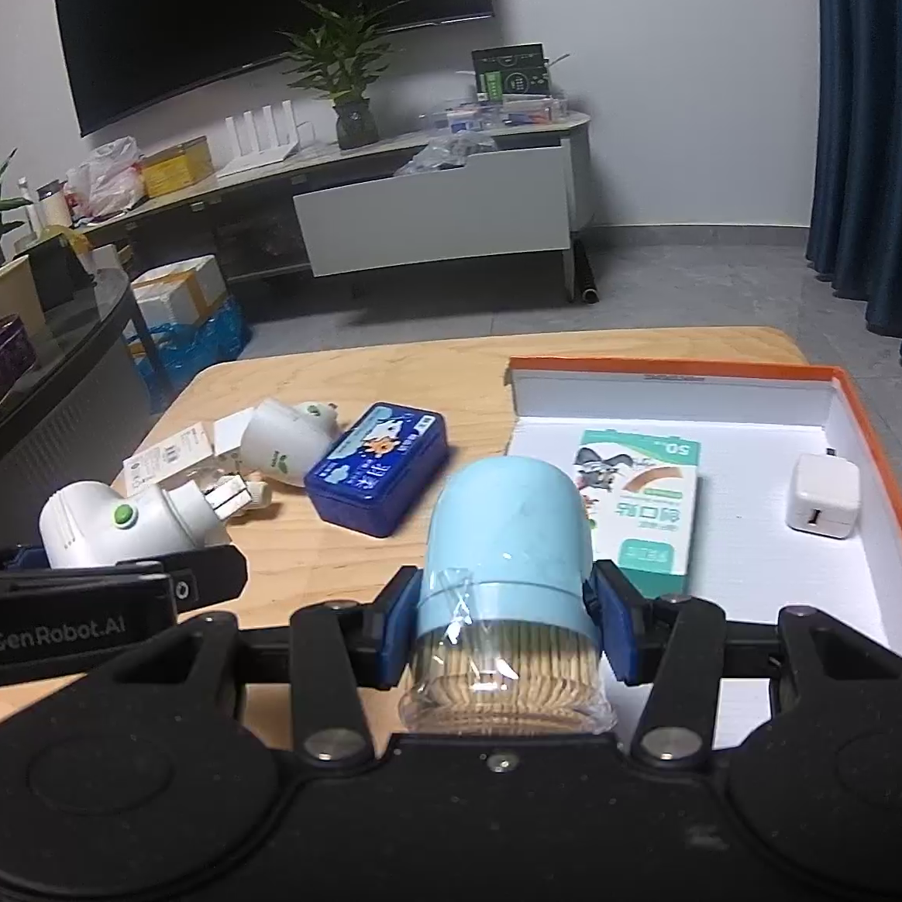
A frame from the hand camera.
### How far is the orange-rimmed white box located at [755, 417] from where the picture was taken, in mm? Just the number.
363

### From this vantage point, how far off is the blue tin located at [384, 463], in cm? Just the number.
33.7

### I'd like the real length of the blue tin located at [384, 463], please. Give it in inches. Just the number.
3.7

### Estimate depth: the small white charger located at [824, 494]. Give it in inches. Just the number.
10.9

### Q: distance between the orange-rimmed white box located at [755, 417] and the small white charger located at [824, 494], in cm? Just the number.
9.8

